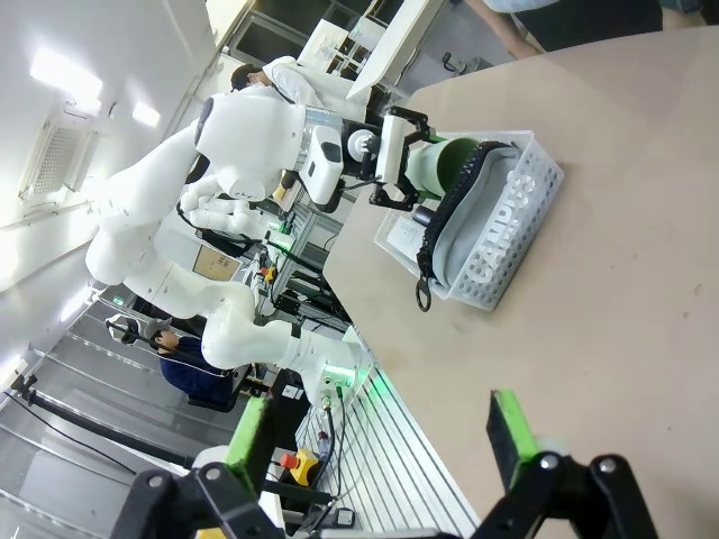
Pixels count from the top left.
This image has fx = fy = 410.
The spot at (656, 195) sits 31 centimeters from the camera.
The estimated depth of the spot at (134, 457) from the camera is 291 centimeters.
The distance from the camera to the spot at (278, 307) comes out to 248 centimeters.
Comparing the spot at (207, 423) and the spot at (167, 30), the smaller distance from the camera belongs to the spot at (167, 30).
The spot at (242, 35) lies at roughly 461 centimeters from the camera.
The spot at (292, 246) appears at a camera distance of 228 centimeters.
